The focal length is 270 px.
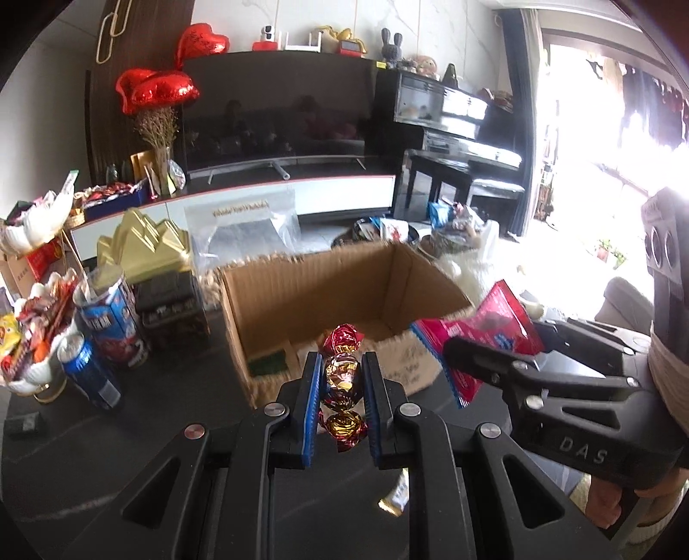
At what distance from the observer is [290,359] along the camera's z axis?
1.153 feet

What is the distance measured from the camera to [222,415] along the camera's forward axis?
290 millimetres

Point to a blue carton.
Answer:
[112,319]

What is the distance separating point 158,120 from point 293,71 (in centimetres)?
80.8

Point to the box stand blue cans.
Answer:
[88,375]

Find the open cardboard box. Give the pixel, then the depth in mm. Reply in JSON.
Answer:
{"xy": [276, 302], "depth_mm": 322}

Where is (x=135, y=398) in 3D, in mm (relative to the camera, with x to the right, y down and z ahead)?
(-300, 155, 278)

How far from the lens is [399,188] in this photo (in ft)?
5.19

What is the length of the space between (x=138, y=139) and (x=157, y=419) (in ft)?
5.20

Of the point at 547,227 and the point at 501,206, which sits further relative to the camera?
the point at 547,227

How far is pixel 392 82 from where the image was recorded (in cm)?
127.2

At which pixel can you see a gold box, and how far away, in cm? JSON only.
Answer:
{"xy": [142, 250], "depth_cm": 35.2}

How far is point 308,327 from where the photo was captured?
37.3 centimetres

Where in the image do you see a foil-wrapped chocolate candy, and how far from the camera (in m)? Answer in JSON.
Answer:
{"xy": [341, 378], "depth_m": 0.112}

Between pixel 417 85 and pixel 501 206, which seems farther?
pixel 501 206

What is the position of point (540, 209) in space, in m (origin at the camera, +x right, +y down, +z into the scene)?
(2.735, -1.142, 2.737)

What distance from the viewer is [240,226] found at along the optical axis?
441 mm

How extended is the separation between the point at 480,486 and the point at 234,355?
0.588 feet

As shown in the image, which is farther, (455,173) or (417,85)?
(455,173)

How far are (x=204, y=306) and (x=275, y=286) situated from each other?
8.54 inches

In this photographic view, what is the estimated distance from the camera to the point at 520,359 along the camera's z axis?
10.0cm

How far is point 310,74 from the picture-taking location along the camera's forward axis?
1.17m
